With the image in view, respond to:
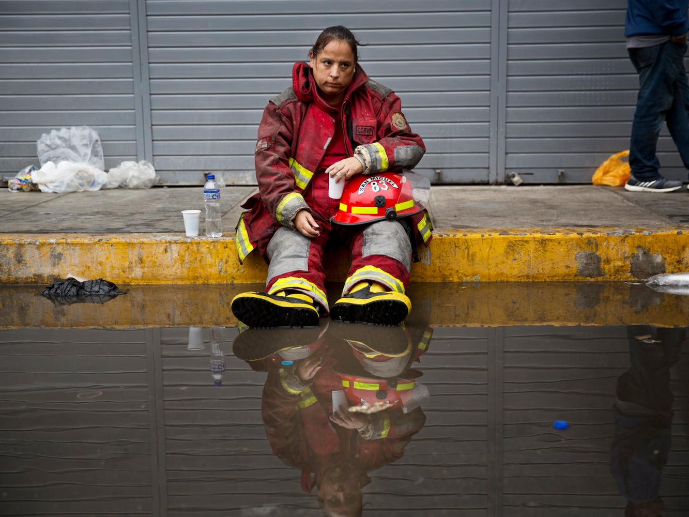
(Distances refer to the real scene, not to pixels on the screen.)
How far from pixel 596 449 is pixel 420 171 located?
16.0 feet

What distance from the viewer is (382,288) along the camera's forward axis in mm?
3704

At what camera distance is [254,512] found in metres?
2.02

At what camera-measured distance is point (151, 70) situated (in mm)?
6895

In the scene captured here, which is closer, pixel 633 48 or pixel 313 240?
pixel 313 240

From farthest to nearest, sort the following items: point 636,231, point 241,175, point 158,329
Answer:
point 241,175 > point 636,231 > point 158,329

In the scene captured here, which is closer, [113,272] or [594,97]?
[113,272]

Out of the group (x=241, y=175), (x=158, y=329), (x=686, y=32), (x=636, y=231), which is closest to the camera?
(x=158, y=329)

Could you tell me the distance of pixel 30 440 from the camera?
2460 mm

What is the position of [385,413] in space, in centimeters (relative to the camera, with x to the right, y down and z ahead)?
(14, 54, 260)

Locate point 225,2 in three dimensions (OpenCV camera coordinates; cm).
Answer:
(-107, -231, 676)

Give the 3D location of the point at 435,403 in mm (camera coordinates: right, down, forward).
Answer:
(328, 523, 2709)

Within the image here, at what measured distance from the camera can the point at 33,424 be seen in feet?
8.51

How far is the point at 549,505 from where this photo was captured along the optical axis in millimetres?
2054

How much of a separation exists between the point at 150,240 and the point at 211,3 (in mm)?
3096

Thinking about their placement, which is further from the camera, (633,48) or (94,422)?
(633,48)

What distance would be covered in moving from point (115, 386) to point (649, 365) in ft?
7.05

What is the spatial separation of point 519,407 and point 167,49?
532 cm

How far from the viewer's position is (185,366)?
10.4 ft

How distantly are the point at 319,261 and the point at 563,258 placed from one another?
1580 mm

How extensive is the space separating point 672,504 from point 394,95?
2.85m

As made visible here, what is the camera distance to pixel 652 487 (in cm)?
211

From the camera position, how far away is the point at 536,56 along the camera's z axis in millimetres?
6750
